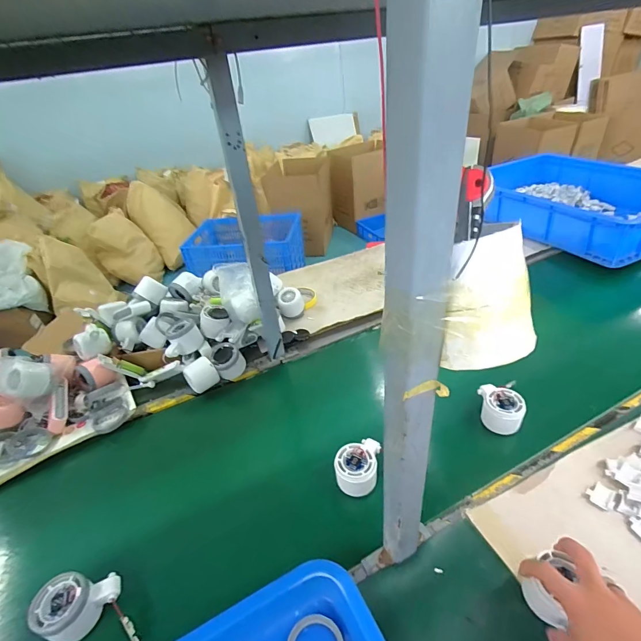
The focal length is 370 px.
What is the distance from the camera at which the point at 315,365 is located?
2.633ft

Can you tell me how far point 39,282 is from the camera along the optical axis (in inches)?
75.95

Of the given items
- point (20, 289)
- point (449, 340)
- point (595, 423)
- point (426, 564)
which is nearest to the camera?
point (449, 340)

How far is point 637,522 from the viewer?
461 millimetres

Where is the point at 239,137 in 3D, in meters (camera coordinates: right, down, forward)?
(-0.116, -0.262, 0.534)

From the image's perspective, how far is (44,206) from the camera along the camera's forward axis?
231.5 centimetres

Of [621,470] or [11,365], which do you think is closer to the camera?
[621,470]

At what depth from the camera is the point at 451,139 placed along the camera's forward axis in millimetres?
182

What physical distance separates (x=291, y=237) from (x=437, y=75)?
2.076 meters

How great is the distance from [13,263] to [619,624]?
2.442 m

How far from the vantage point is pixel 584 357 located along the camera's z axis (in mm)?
824

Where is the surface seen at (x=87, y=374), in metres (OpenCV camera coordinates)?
(-0.434, 0.101, 0.696)

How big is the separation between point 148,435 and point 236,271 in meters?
0.355

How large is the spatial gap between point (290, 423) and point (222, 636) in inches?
15.67

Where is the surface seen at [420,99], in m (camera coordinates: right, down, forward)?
(0.045, -0.099, 0.167)

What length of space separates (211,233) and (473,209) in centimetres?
223.5

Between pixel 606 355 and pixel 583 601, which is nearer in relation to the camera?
pixel 583 601

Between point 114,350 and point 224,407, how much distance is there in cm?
26.5

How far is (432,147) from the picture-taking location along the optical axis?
0.586 ft

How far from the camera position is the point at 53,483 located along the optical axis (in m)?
0.610

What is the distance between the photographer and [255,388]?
2.485ft

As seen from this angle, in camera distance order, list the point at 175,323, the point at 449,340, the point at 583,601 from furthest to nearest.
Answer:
the point at 175,323 > the point at 583,601 > the point at 449,340

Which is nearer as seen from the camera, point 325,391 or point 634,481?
point 634,481
